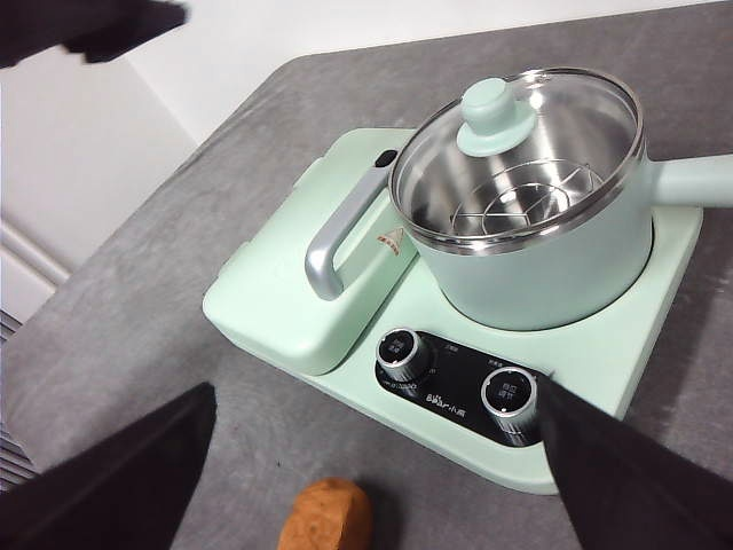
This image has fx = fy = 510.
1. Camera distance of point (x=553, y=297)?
31.1 centimetres
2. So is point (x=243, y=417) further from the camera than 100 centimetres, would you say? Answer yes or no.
no
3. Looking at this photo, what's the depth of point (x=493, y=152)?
30.1 centimetres
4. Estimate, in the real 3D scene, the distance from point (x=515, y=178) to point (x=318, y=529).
25.6 centimetres
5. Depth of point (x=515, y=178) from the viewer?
33.3 centimetres
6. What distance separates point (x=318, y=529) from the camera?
32.6 centimetres
